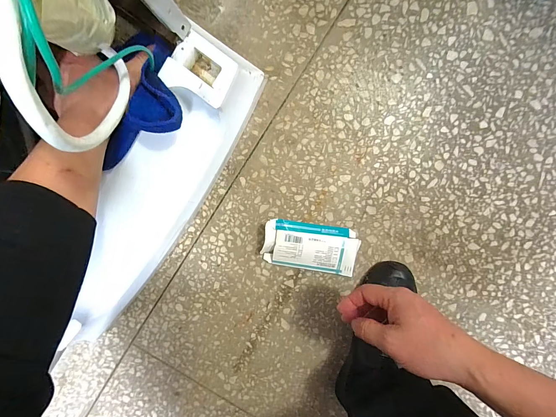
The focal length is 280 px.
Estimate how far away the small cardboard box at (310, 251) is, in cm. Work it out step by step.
Endpoints: (264, 237), (357, 253)
Physical span ≈ 15.0 cm
Span in the image = √((357 - 264)² + (253 - 237)²) = 94 px
Distance = focal length × physical span / span in the image = 280 × 15.0 / 94 = 44.7 cm
